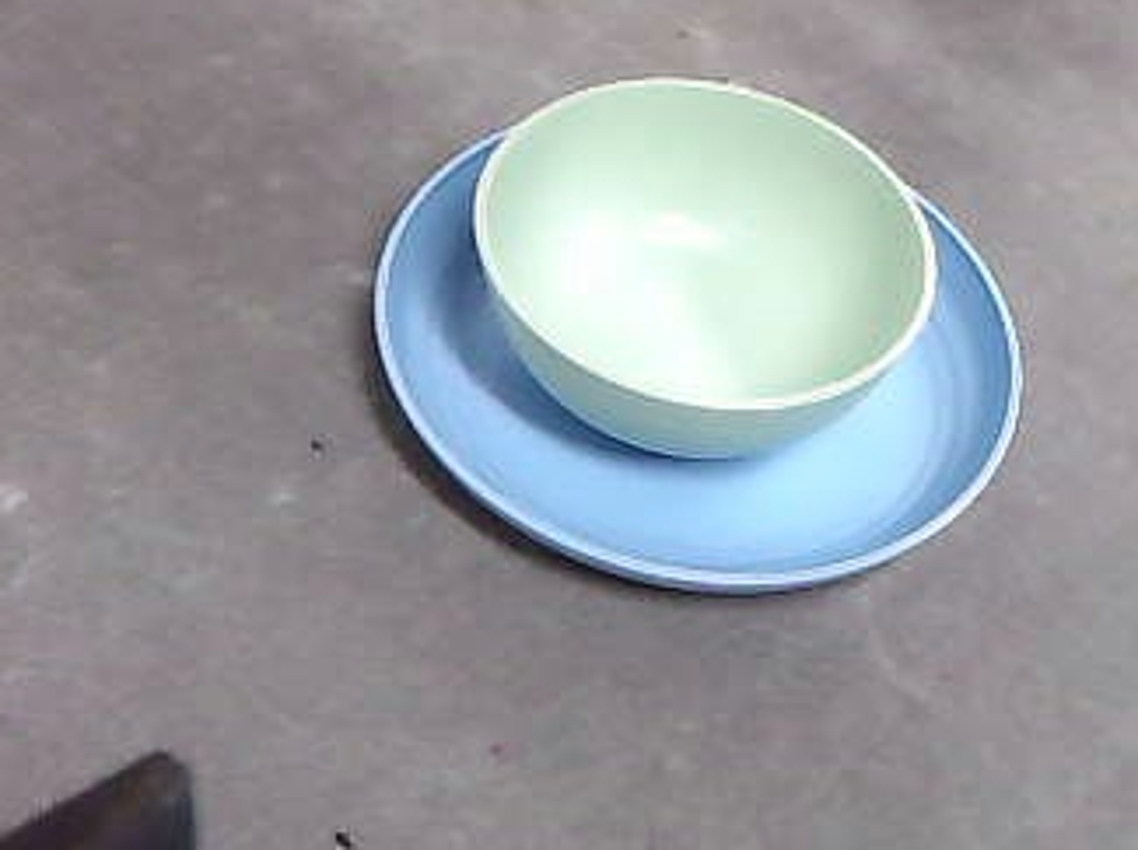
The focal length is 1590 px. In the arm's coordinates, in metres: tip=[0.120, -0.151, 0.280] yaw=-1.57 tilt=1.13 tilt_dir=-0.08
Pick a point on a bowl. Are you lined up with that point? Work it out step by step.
Bowl: at (705, 260)
Going straight down, the gripper lands: below the image
Error right in the image ≈ 0.011 m
Error up in the image ≈ 0.332 m
Image right, in the arm's axes = (cos(yaw), sin(yaw)) = (cos(-1.57), sin(-1.57)) = (0.001, -1.000)
Image up, in the arm's axes = (-sin(yaw), cos(yaw)) = (1.000, 0.001)
Move = error right * image right + error up * image up = 0.011 * (0.001, -1.000) + 0.332 * (1.000, 0.001) = (0.332, -0.011) m
New position = tip + move = (0.120, -0.151) + (0.332, -0.011) = (0.452, -0.162) m
Length of the move = sqrt(0.332^2 + (-0.011)^2) = 0.332 m
Lined up (within 0.02 m)? 0.332 >= 0.02, so no
